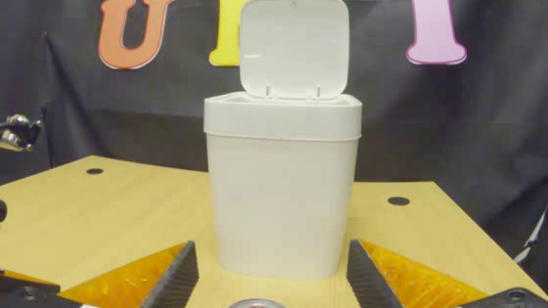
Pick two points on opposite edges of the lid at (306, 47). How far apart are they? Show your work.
True size ≈ 19.0 cm
Edge pixels: (239, 47), (348, 47)
Size in pixels = 348 - 239 = 109 px
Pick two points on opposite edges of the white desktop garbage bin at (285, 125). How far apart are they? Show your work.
True size ≈ 18.4 cm
Edge pixels: (206, 137), (359, 137)
Size in pixels = 359 - 206 = 153 px
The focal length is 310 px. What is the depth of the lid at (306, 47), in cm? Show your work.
Depth = focal length · true size / size in pixels = 310 · 19.0 / 109 = 54.0 cm
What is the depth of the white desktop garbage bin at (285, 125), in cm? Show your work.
Depth = focal length · true size / size in pixels = 310 · 18.4 / 153 = 37.3 cm
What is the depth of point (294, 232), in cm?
38.7
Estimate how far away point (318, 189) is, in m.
0.37
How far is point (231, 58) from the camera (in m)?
0.89
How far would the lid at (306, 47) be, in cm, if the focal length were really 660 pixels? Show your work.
Depth = focal length · true size / size in pixels = 660 · 19.0 / 109 = 115.0 cm
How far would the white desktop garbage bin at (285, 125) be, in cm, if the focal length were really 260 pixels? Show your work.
Depth = focal length · true size / size in pixels = 260 · 18.4 / 153 = 31.3 cm
